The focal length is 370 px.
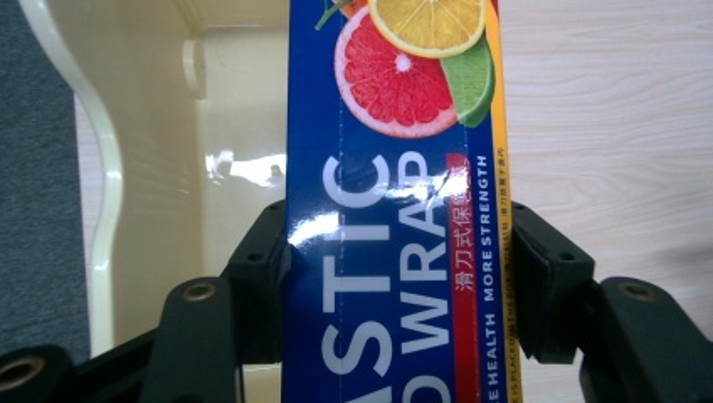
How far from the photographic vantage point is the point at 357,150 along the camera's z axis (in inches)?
3.37

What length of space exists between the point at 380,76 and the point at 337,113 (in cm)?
1.4

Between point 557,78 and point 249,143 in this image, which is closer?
point 249,143

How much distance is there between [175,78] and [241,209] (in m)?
0.12

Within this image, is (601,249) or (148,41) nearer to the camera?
(148,41)

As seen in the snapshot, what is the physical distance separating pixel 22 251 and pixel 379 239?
1.32 metres

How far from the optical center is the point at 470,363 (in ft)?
0.26

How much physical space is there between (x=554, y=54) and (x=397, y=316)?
0.43m

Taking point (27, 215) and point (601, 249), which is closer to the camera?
point (601, 249)

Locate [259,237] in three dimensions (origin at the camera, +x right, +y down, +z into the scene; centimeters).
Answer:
(-2.1, 0.8, 8.0)

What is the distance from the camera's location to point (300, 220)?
83mm

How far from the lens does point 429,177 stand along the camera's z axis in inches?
3.35

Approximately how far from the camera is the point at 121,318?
0.625 ft

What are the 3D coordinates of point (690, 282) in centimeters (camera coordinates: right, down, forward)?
(38.7, 9.5, 41.6)

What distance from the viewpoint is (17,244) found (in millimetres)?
1005

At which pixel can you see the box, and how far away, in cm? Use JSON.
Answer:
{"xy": [396, 252], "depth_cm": 8.2}

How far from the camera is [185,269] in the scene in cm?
28.5

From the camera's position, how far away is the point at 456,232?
8.3 centimetres
